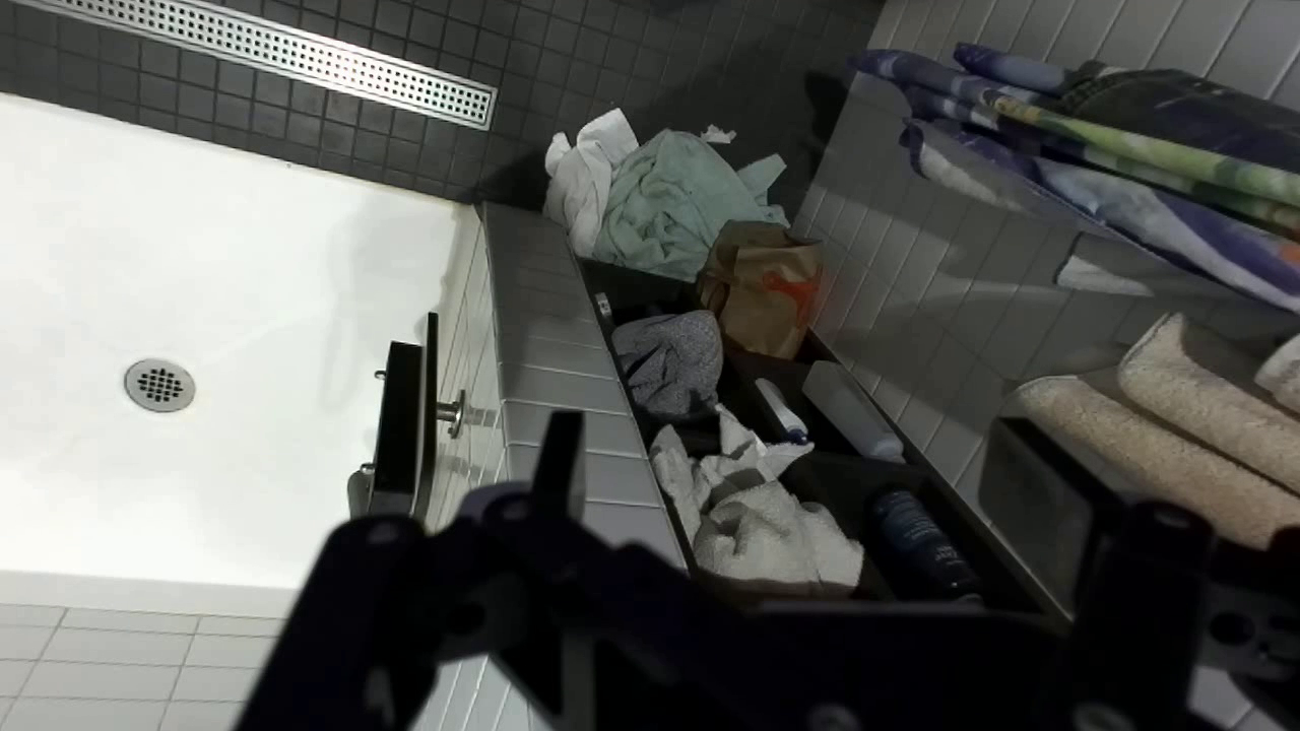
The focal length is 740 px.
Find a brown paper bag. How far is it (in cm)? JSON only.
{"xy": [760, 275], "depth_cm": 121.7}
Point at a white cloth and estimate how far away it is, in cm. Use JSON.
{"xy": [580, 165], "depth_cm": 131.7}
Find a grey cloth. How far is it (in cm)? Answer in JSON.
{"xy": [670, 343], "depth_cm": 104.4}
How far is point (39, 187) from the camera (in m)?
1.194
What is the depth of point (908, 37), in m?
1.240
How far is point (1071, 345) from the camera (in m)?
0.859
